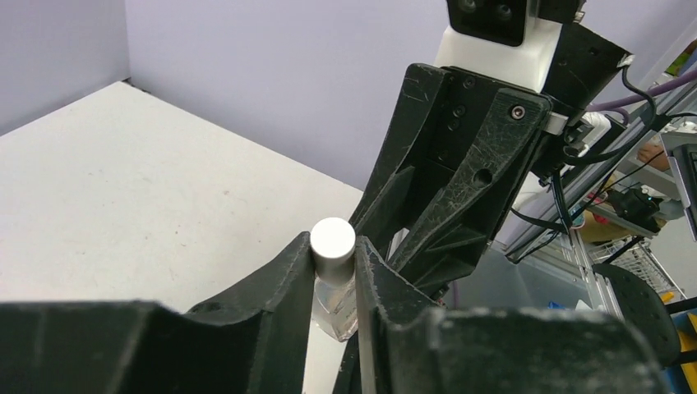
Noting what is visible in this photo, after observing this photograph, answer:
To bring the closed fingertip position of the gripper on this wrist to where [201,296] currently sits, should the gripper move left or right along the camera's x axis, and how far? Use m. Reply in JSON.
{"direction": "left", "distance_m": 0.218}

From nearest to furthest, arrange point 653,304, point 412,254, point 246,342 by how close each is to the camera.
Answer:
point 246,342 < point 412,254 < point 653,304

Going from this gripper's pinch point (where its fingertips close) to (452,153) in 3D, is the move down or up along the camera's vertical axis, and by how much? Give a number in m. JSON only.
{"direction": "up", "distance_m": 0.043}

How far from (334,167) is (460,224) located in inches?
27.94

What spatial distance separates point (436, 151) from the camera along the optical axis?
0.661 ft

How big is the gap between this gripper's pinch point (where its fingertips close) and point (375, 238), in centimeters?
4.4

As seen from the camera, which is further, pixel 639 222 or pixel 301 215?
pixel 639 222

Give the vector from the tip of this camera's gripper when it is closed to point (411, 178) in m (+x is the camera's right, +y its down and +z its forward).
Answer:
(0.041, -0.029, 0.047)

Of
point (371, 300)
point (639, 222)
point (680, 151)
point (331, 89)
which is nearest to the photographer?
point (371, 300)

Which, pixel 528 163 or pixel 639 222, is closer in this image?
pixel 528 163

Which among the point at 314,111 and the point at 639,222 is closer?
the point at 314,111

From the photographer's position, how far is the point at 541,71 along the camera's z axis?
17.6 cm

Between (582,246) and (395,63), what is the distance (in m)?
0.763

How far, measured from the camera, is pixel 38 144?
637 millimetres

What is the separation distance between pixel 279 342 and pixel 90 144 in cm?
77.2

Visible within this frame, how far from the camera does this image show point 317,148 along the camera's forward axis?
0.865m

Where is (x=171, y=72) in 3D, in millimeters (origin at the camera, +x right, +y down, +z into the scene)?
(-417, -307, 840)

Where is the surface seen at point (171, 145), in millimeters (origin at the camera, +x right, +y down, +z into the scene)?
(-368, -117, 745)

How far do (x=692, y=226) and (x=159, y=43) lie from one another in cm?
105.8

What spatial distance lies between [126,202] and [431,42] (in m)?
0.623

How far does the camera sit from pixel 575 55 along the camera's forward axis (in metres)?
0.210

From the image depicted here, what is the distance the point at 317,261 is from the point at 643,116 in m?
0.727

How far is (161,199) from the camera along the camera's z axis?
64.4 centimetres

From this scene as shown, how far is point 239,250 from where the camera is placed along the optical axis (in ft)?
2.041

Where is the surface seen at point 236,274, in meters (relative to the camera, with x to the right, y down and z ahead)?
(-0.182, 0.121, 0.588)

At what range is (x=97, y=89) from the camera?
795mm

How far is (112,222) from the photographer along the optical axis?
0.580 metres
